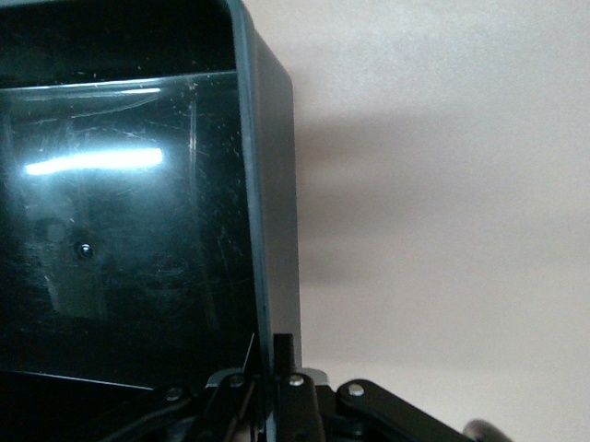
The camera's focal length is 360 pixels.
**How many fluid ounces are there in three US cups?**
24 fluid ounces

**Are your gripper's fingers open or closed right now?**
Closed, or nearly so

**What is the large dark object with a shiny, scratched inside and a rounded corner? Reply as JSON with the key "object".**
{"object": "black plastic bin"}

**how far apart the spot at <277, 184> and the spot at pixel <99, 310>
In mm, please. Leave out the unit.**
227

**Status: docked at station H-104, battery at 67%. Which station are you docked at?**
H-104

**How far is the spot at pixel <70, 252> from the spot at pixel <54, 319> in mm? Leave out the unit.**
64

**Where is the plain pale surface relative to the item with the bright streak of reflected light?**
The pale surface is to the right of the item with the bright reflection.

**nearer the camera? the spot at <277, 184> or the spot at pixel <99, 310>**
spot at <277, 184>

